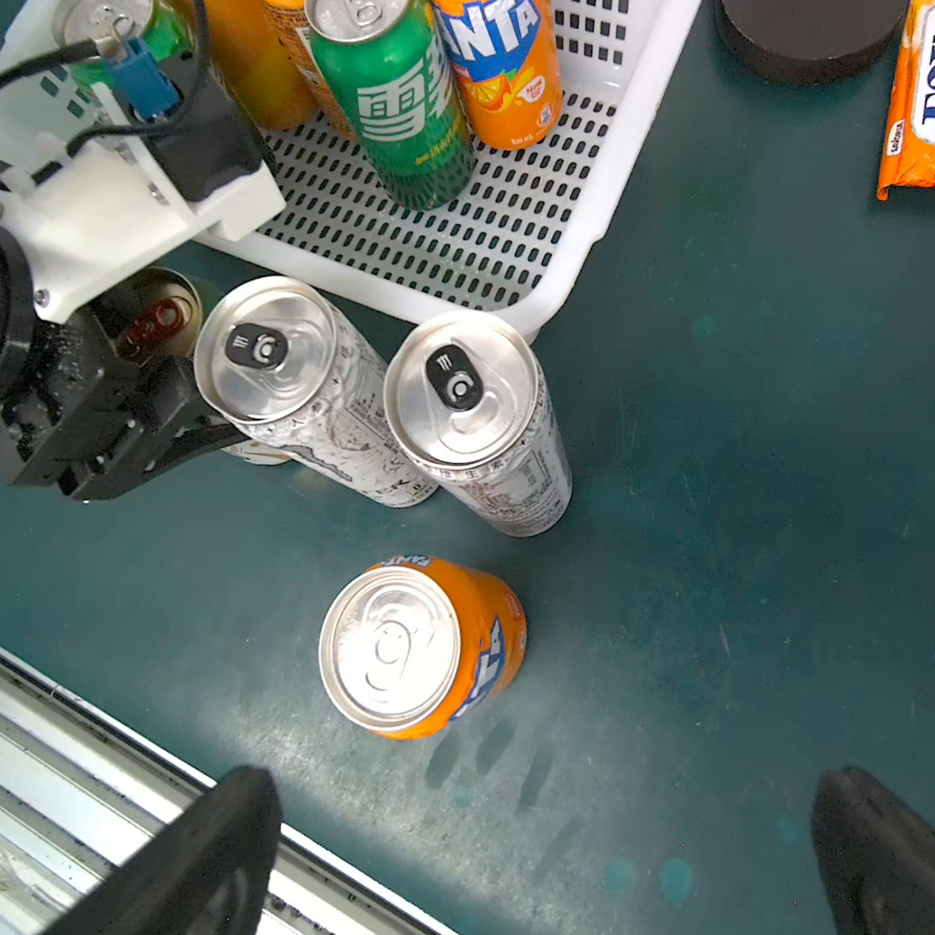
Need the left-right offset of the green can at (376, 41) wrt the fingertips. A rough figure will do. 3in to the left.
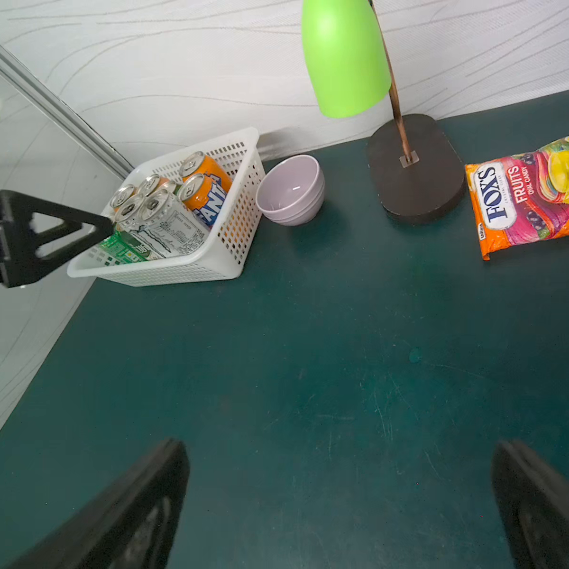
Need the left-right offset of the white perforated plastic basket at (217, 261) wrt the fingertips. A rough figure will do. 7in to the left.
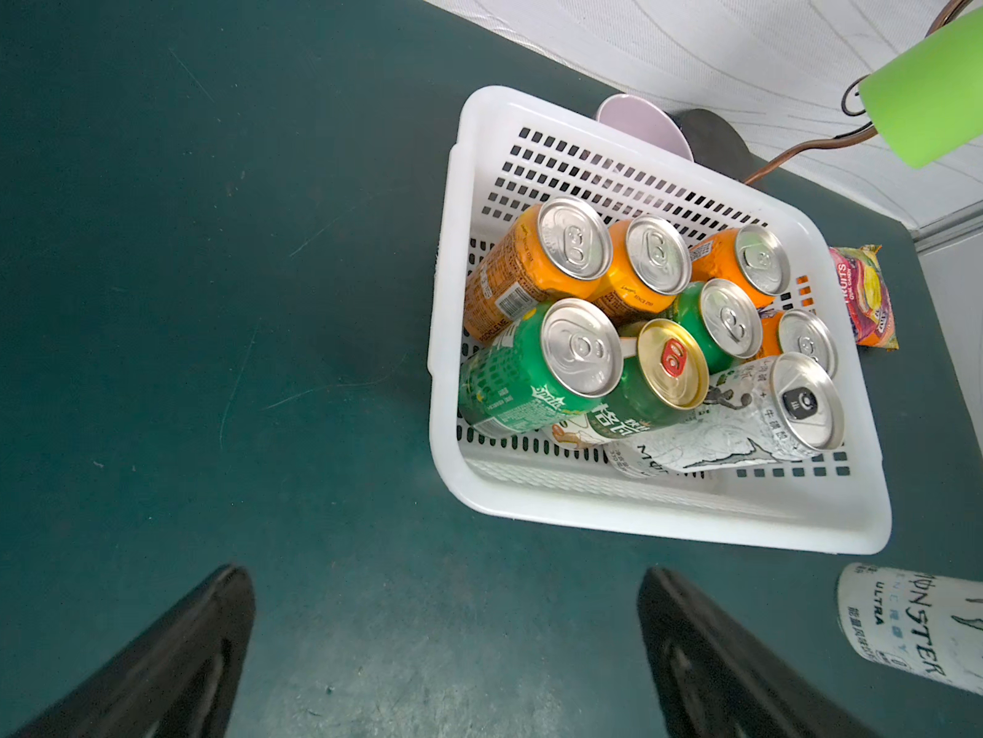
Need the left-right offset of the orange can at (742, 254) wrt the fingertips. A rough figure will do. 8in to the right.
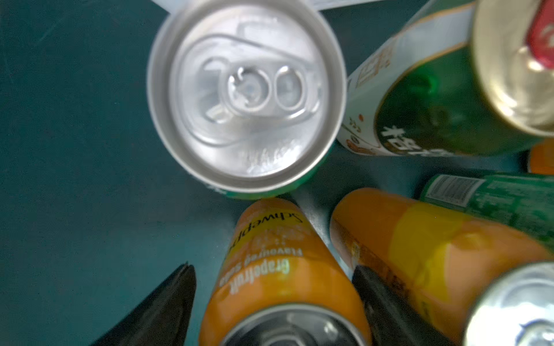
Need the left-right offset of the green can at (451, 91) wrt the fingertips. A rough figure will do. 2in to the right.
